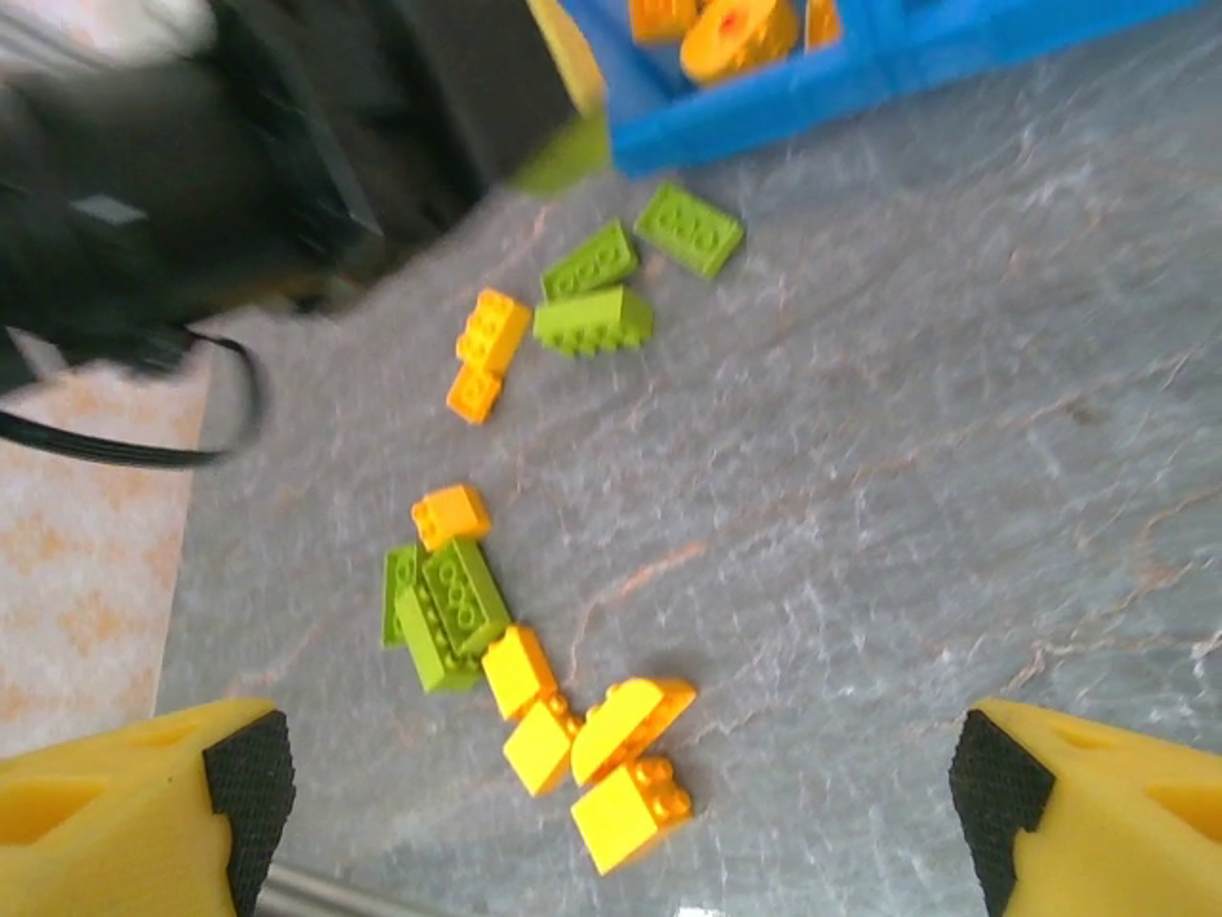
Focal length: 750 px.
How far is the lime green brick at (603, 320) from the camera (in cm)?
44.4
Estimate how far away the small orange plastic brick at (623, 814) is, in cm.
34.3
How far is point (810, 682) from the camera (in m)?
0.328
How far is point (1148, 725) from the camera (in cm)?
25.6
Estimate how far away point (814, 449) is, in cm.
35.2
